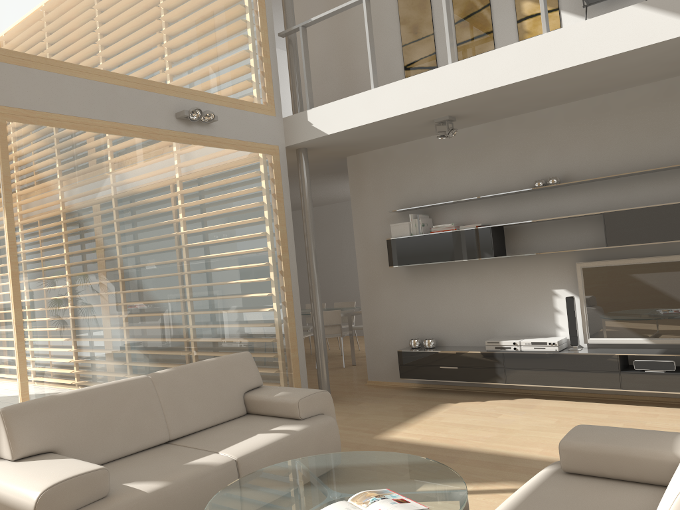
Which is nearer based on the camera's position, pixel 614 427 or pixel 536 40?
pixel 614 427

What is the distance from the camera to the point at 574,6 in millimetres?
5314

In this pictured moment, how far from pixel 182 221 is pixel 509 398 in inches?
135

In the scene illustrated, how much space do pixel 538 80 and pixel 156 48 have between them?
313 centimetres

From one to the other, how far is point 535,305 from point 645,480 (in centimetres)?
341

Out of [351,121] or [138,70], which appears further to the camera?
[351,121]

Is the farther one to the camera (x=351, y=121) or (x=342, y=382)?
(x=342, y=382)

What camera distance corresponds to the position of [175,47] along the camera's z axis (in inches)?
201

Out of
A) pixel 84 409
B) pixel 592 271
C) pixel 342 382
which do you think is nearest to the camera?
pixel 84 409

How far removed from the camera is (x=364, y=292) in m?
6.91

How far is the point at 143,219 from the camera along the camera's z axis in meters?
4.72

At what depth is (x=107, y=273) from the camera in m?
4.44

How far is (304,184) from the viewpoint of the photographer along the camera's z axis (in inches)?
245

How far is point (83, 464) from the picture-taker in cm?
286

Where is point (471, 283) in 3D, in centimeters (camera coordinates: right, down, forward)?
(135, 30, 606)

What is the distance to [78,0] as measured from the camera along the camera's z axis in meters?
4.45

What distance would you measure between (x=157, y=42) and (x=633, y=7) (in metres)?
3.67

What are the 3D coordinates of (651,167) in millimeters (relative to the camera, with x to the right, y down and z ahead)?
(2635, -745, 4989)

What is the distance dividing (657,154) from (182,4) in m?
4.30

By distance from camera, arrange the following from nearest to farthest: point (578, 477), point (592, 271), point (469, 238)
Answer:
point (578, 477) < point (592, 271) < point (469, 238)

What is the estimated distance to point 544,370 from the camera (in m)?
5.33

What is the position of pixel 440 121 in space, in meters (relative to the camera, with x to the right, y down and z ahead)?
(0.94, -1.25, 5.51)

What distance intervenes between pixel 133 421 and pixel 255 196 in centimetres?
272
